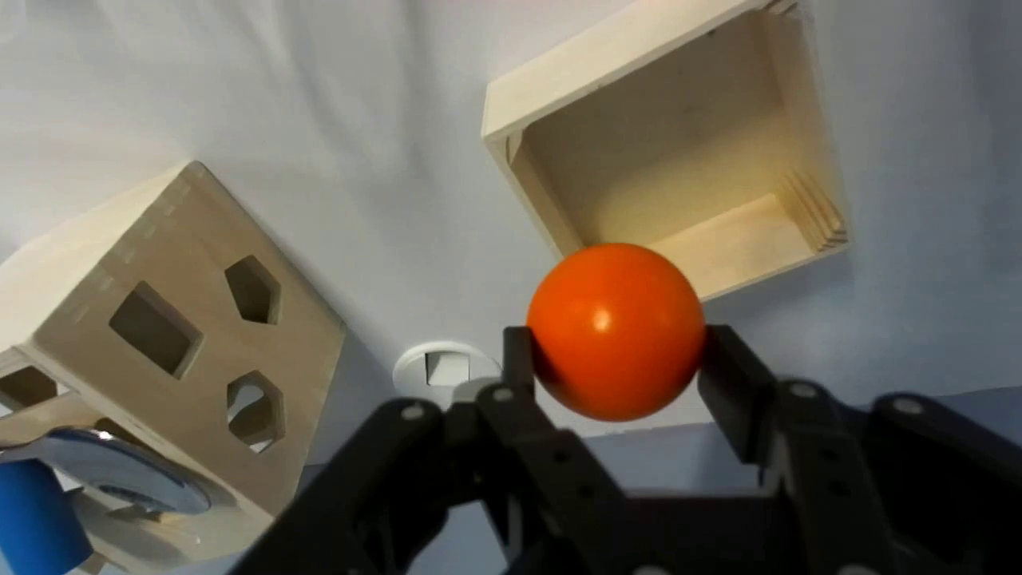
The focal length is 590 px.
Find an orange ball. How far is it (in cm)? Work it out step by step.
Location: (613, 319)
Edges: (553, 269), (679, 395)
Apparent size = √((679 - 553)² + (395 - 269)²) = 178 px
True size ≈ 4.8 cm
Depth = focal length × true size / apparent size = 590 × 4.8 / 178 = 15.9 cm
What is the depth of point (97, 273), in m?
0.241
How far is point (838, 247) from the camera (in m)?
0.278
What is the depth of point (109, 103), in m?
0.297
